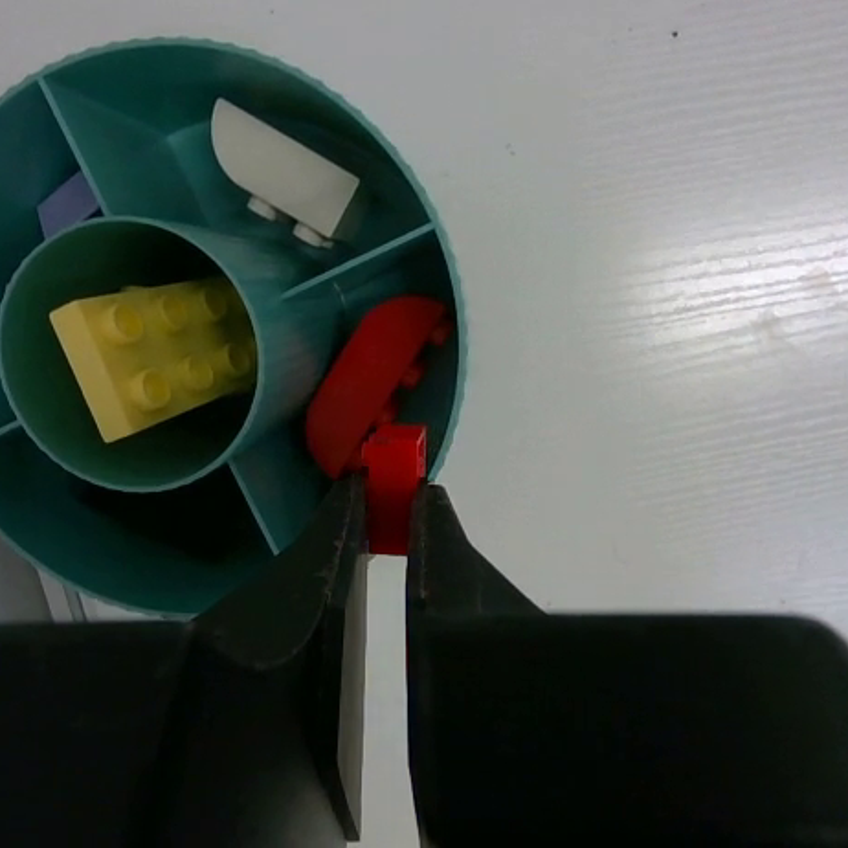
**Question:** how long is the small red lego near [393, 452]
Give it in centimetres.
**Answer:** 2.6

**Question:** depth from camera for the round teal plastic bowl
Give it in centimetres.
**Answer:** 23.3

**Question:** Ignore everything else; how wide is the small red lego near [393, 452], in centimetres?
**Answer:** 1.0

